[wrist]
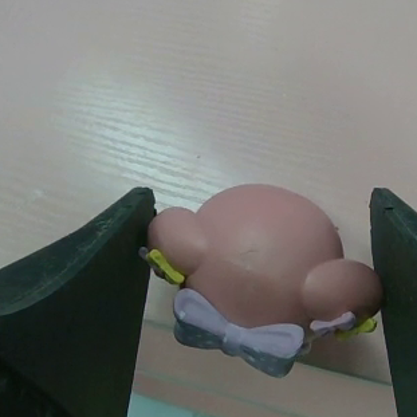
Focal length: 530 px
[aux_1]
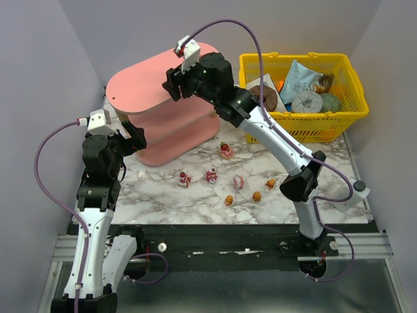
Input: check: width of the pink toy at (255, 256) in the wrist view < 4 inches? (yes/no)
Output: yes
